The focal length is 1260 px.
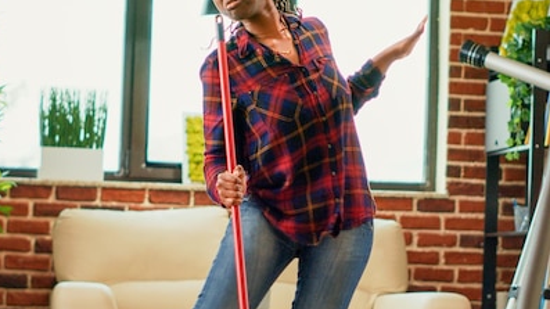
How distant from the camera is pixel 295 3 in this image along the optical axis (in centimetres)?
574

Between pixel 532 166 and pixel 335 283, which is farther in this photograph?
pixel 532 166

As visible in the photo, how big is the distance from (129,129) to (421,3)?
1469mm

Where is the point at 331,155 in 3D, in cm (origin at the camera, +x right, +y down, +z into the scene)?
(12, 0, 267)

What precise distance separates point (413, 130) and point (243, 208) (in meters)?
3.20

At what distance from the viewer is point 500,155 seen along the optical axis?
5.61 m

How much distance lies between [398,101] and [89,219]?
1.61 metres

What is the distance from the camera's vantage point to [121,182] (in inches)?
215

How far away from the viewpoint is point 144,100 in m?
5.59

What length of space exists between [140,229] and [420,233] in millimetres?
1297

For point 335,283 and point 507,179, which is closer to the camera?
point 335,283

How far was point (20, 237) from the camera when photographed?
533cm

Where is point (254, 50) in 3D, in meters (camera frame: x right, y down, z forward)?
(-0.05, -0.23, 2.74)

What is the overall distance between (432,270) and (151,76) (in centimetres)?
151

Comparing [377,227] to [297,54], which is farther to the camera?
[377,227]

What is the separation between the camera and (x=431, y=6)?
5827 millimetres

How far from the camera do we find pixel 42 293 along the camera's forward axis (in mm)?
5340

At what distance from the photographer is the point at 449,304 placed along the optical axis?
4.63m

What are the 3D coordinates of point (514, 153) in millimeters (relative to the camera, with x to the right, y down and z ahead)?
(1000, -6, 5255)

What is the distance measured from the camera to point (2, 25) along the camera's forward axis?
554 cm

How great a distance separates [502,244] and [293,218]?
125 inches
